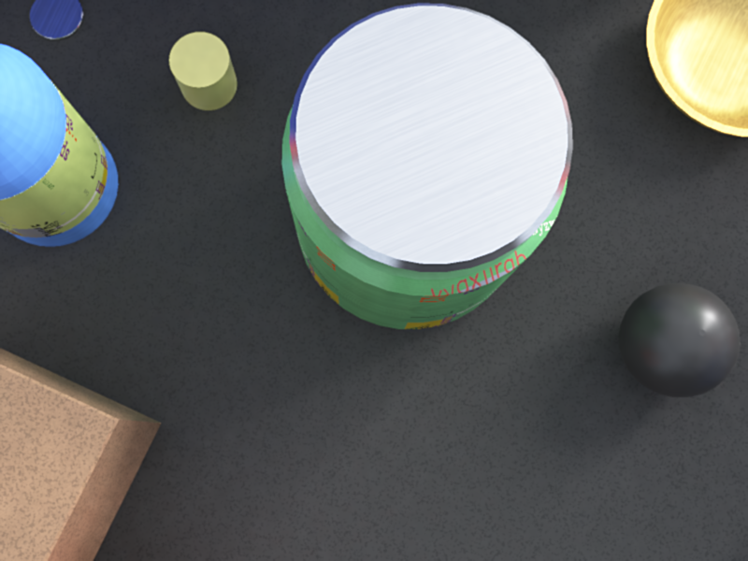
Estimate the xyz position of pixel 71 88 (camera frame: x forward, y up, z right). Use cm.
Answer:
(34.0, 8.0, -12.6)

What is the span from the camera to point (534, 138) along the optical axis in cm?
23.4

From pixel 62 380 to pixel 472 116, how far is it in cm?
18.1

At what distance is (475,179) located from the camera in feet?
0.76

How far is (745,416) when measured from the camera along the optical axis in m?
0.32

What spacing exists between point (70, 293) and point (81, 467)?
0.09m

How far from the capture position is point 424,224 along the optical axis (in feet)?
0.75

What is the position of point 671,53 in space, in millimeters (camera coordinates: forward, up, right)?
(346, 96, 127)

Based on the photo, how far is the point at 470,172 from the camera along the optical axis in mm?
231

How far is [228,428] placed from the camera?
0.32 meters

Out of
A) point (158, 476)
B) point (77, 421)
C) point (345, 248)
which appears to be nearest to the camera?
point (345, 248)

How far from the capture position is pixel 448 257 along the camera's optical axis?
0.742ft

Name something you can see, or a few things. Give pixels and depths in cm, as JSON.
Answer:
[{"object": "ball", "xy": [679, 340], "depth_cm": 28.5}, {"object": "jar", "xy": [424, 162], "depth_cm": 23.1}]

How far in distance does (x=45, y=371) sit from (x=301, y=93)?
15.3 cm

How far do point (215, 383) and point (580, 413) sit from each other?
144 mm

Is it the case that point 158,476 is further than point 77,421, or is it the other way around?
point 158,476

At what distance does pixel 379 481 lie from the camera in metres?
0.31

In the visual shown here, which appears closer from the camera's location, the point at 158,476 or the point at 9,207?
the point at 9,207
